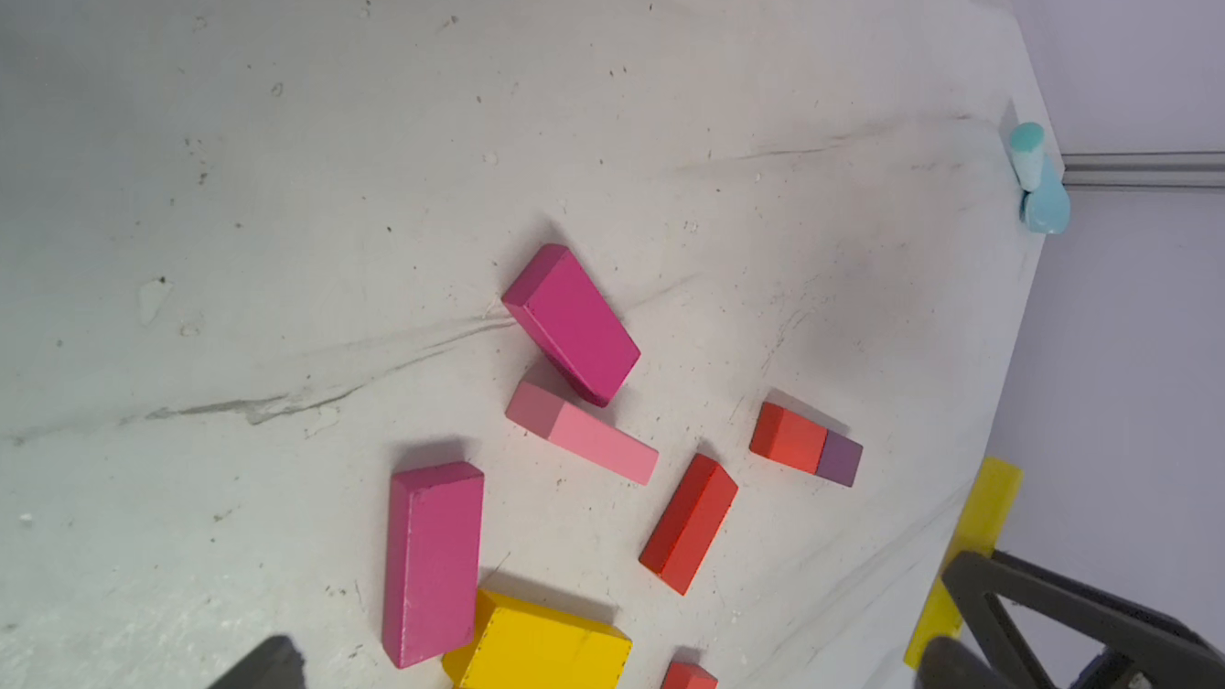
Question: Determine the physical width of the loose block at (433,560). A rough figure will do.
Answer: Just about 3 cm.

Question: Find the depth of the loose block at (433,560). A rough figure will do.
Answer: 21 cm.

